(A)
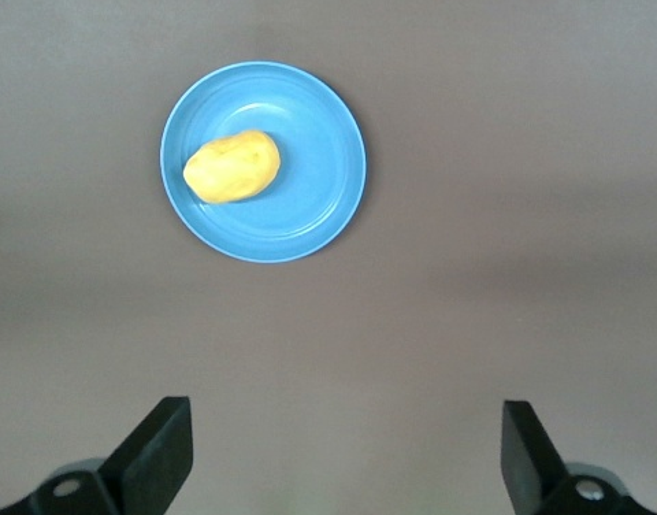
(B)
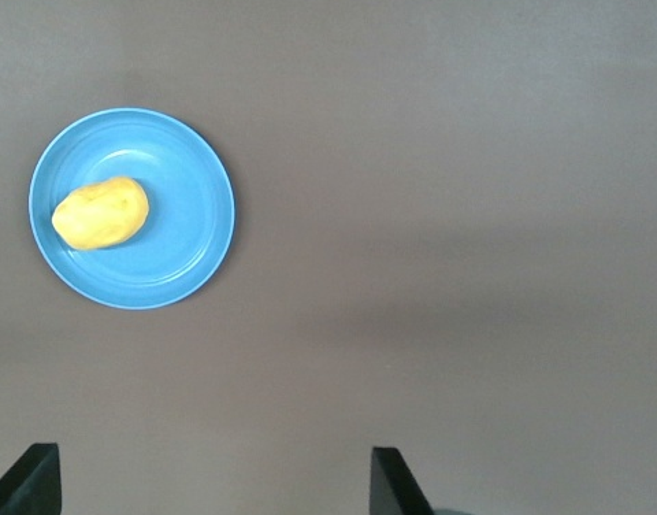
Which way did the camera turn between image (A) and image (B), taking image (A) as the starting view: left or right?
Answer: right
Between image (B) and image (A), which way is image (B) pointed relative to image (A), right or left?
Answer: right
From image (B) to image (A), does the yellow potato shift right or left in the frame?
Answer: right
